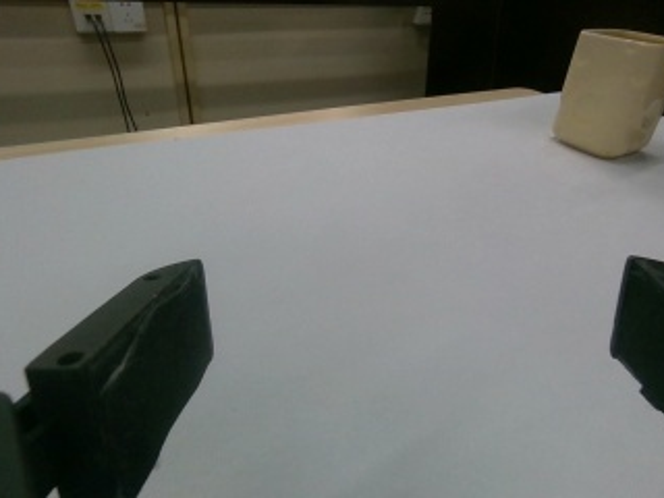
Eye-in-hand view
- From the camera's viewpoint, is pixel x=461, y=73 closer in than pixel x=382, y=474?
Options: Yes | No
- No
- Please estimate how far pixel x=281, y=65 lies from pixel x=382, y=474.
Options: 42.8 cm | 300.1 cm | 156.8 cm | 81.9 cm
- 156.8 cm
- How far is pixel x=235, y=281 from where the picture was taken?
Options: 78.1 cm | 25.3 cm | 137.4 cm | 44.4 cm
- 25.3 cm
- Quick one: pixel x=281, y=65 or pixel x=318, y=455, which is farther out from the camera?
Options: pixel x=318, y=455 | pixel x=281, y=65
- pixel x=281, y=65
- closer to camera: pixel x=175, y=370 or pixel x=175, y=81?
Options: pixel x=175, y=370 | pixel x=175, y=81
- pixel x=175, y=370
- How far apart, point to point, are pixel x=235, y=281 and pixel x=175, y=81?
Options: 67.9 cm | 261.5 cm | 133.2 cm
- 133.2 cm
